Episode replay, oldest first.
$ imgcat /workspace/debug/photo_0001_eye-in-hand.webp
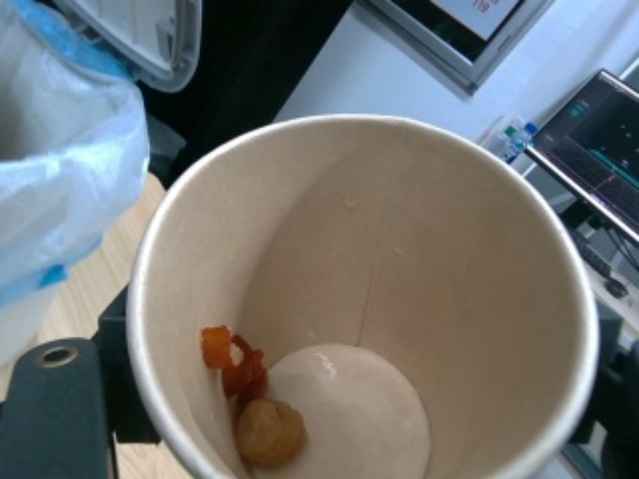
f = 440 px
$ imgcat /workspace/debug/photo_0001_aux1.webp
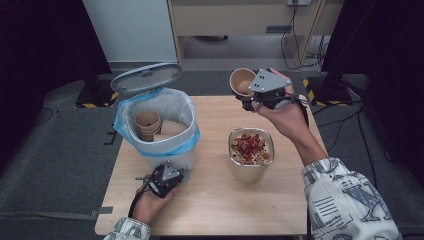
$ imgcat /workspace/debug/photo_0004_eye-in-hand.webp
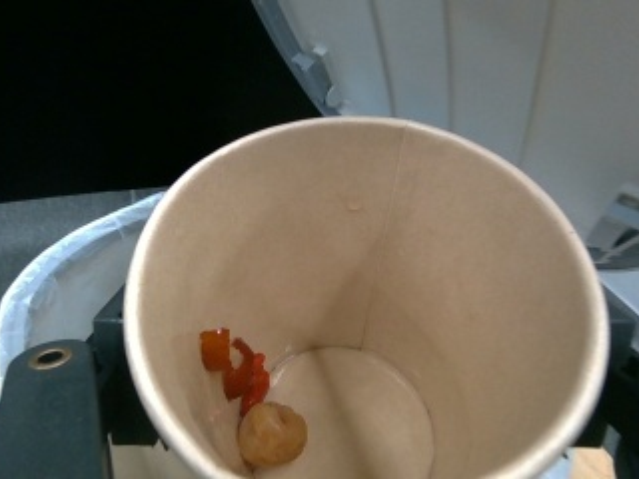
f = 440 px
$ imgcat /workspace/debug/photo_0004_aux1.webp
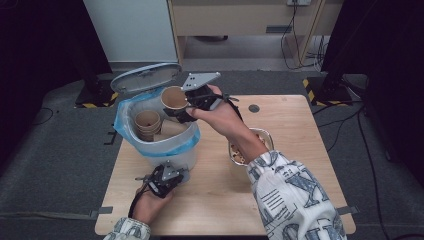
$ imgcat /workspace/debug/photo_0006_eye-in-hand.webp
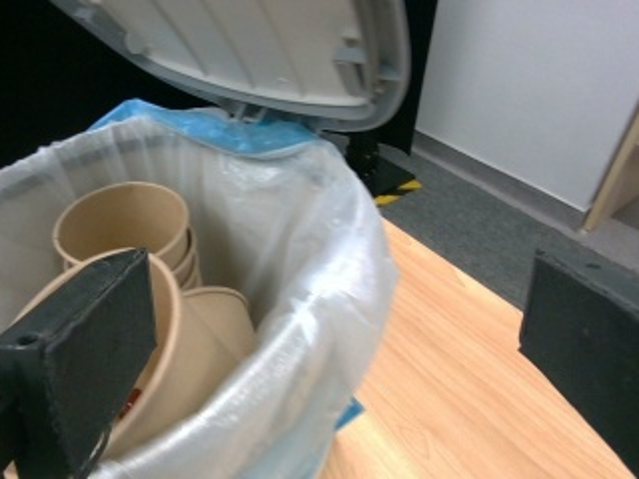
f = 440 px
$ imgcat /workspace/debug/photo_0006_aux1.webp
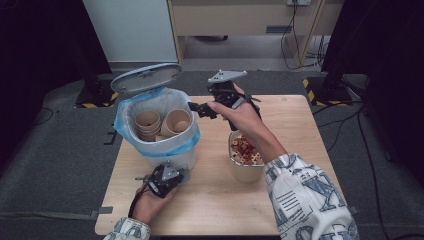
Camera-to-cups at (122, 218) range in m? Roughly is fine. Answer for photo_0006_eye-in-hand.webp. That's 0.27 m.
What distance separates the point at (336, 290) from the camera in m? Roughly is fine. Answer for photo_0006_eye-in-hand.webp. The depth is 0.16 m.
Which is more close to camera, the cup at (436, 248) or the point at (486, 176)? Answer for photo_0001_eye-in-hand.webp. The point at (486, 176), I think.
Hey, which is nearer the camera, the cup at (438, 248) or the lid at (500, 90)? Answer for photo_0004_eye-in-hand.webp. It's the cup.
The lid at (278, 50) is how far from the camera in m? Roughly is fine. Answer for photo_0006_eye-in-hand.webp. I'd say 0.19 m.
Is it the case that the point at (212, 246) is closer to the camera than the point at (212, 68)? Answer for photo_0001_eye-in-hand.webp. Yes.
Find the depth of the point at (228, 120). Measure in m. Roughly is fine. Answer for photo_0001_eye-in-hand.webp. That's 1.56 m.
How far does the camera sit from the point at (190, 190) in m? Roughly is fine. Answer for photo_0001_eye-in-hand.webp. 0.08 m or so.
